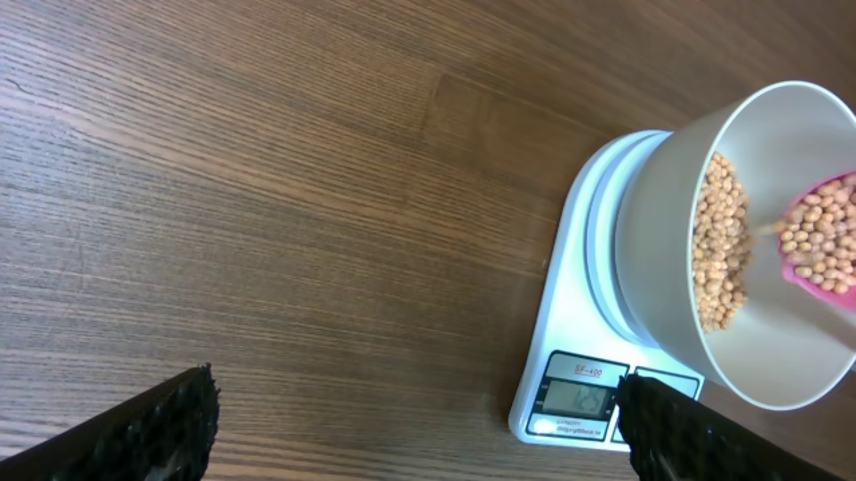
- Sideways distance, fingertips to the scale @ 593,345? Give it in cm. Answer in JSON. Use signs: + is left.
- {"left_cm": -10.2}
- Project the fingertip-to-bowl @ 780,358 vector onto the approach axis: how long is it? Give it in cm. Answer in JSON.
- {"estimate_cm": 12.2}
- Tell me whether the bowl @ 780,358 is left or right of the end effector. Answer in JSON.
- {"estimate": "right"}
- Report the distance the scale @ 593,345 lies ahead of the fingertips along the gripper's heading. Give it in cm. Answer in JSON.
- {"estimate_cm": 14.3}
